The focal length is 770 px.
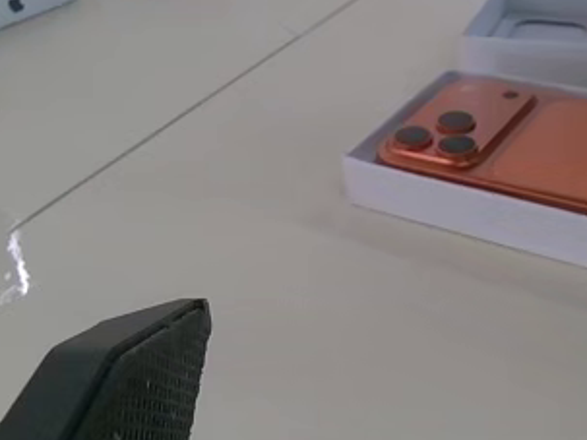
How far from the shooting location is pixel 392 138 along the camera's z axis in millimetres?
301

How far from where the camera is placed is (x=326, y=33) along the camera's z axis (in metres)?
0.459

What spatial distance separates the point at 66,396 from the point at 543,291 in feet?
0.654

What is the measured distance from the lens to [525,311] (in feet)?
0.775

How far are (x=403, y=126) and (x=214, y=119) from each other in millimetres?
117

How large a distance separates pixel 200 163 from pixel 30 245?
0.259ft

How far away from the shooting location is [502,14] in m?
0.419

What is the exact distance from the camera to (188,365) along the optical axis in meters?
0.098

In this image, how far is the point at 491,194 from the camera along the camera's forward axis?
26.2cm

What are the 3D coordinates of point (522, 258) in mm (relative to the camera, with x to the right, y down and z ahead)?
(80, 14, 261)

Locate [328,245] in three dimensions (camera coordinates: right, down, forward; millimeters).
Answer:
(13, 10, 285)

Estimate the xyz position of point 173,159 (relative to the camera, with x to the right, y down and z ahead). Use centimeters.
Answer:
(-5.3, -2.6, 35.6)

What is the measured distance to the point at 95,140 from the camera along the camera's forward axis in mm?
384

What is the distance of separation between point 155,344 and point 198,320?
0.015 m

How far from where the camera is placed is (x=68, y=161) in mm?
369

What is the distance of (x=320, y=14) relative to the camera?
1.605ft
